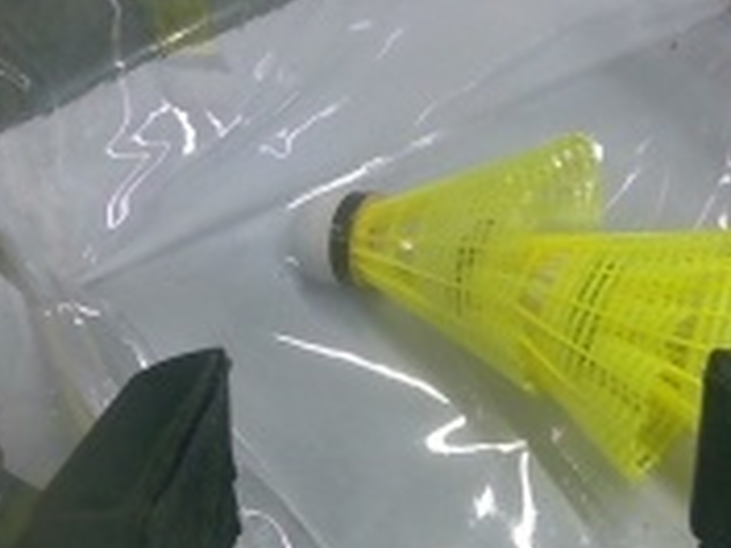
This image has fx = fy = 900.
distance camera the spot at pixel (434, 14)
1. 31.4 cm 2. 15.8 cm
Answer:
1. 31.4 cm
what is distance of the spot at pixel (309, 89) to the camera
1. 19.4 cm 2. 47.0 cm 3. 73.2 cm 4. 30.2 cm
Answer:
4. 30.2 cm
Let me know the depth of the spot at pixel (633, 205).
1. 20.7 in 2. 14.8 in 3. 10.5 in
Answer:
3. 10.5 in
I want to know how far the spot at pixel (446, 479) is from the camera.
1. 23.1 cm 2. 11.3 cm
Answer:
1. 23.1 cm
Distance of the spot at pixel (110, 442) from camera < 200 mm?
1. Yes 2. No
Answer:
1. Yes
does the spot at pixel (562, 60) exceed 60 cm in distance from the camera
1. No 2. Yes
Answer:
1. No
